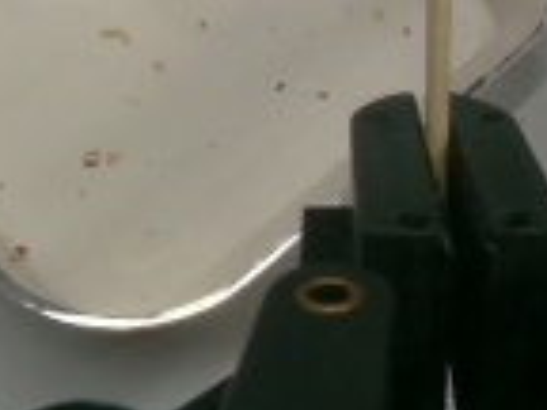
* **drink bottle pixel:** no drink bottle visible
* **can see the tray:** true
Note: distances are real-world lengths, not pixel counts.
* **the point at (294, 199) to the point at (495, 180) straight line:** 9.2 centimetres
* **the point at (85, 104) observed depth:** 18.1 centimetres
